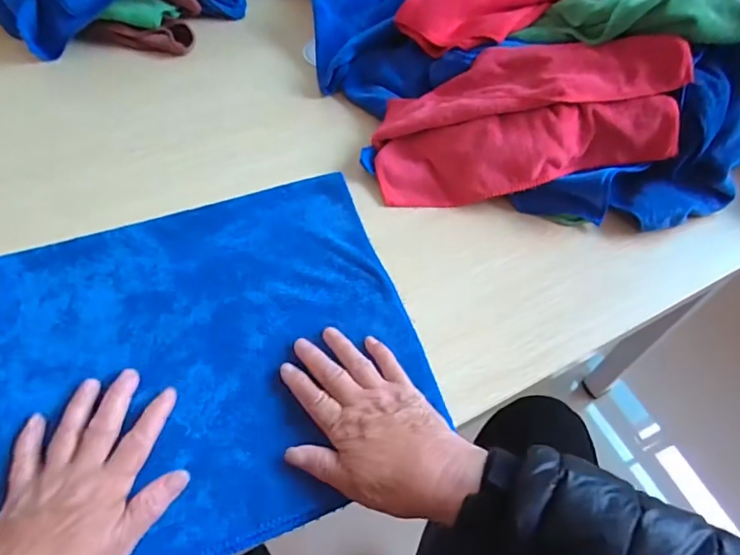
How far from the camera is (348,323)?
0.43 metres

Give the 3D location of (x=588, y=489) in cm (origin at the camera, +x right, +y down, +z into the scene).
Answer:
(12.8, 12.3, 26.6)

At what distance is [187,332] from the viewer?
1.399ft

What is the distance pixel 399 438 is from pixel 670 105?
16.58 inches

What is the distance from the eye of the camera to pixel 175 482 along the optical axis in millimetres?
347

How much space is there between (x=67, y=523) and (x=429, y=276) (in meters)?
0.32

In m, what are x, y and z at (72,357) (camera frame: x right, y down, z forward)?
(-0.238, 0.066, 0.418)

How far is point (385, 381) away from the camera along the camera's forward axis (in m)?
0.38

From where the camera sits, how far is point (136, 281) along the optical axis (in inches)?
18.05

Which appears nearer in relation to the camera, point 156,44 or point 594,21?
point 594,21

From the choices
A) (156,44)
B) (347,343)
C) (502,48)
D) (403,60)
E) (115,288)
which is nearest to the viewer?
(347,343)

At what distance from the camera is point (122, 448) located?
36.2cm

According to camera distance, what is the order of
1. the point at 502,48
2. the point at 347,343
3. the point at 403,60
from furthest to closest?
the point at 403,60, the point at 502,48, the point at 347,343

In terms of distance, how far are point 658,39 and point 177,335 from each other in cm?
53.1

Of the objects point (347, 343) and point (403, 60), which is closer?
point (347, 343)

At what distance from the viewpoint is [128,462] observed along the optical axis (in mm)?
357

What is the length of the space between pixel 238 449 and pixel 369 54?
0.47 m

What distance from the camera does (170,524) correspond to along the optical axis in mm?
339

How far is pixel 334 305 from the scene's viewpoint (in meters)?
0.44

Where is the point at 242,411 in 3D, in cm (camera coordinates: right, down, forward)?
(-9.7, 10.4, 38.5)

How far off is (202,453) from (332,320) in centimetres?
14.2

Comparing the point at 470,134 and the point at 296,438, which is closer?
the point at 296,438

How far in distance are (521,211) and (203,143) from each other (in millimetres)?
376
